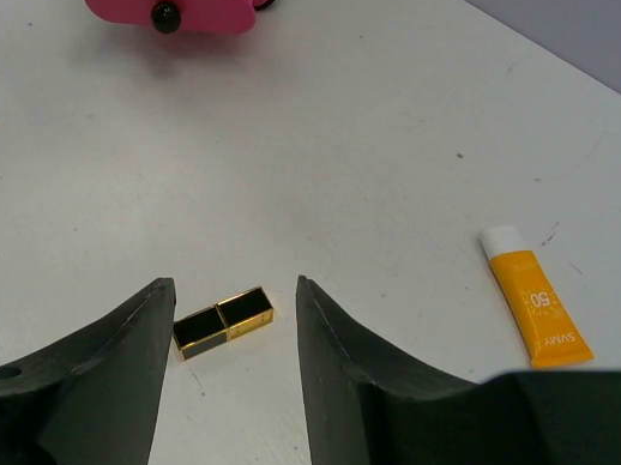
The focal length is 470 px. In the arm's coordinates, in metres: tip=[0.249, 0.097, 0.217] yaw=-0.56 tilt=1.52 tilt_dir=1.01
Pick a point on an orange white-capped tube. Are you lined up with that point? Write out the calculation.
Orange white-capped tube: pixel (554, 339)
Going straight down, the gripper lands at: (237, 440)
Error right in the image ≈ 0.229 m
Error up in the image ≈ 0.067 m
Image right, in the arm's axes = (cos(yaw), sin(yaw)) = (cos(-0.56), sin(-0.56)) = (0.847, -0.531)
Image up, in the arm's axes = (-sin(yaw), cos(yaw)) = (0.531, 0.847)
Move = error right × image right + error up × image up = 0.229 × (0.847, -0.531) + 0.067 × (0.531, 0.847) = (0.230, -0.065) m
Target = tip + move = (0.249, 0.097) + (0.230, -0.065) = (0.479, 0.032) m
Distance to move = √(0.230² + (-0.065)²) = 0.239 m
Lined up (within 0.02 m)? 0.239 ≥ 0.02, so no
